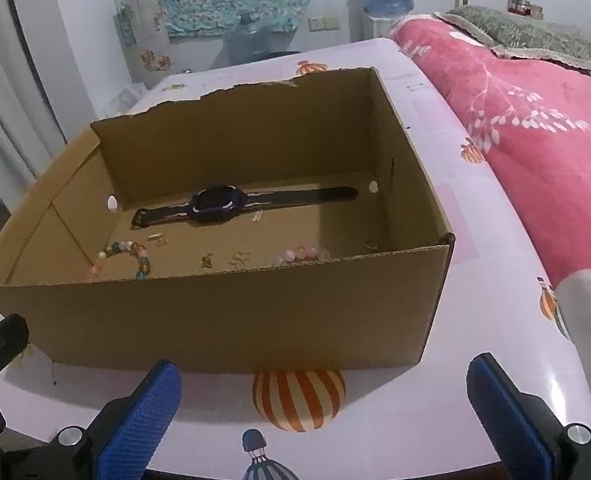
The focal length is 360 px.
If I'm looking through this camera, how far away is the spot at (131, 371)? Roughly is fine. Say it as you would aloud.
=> Two hundred thirty-five millimetres
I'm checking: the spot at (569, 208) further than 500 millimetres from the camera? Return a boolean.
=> False
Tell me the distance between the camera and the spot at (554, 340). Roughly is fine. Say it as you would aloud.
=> One hundred seventy-seven millimetres
